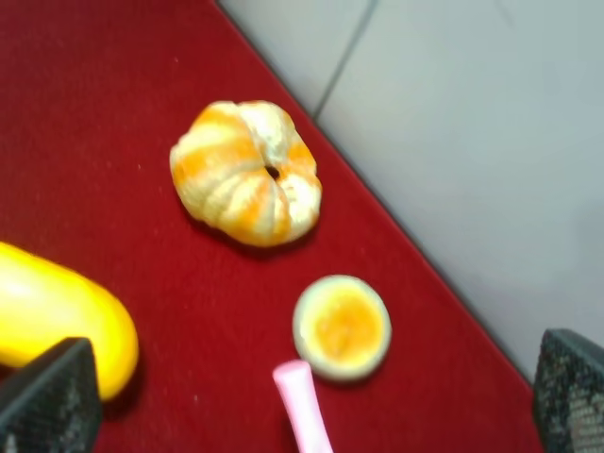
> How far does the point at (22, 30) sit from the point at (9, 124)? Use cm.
Roughly 7.5 cm.
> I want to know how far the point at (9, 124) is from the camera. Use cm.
Roughly 39.0 cm.
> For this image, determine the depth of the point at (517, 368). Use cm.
Roughly 44.0 cm.
